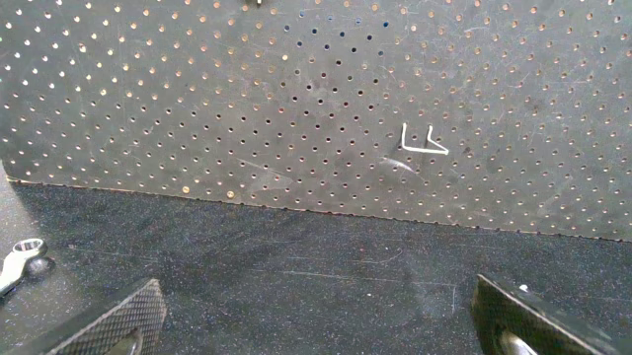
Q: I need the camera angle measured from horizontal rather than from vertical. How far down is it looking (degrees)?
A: approximately 32 deg
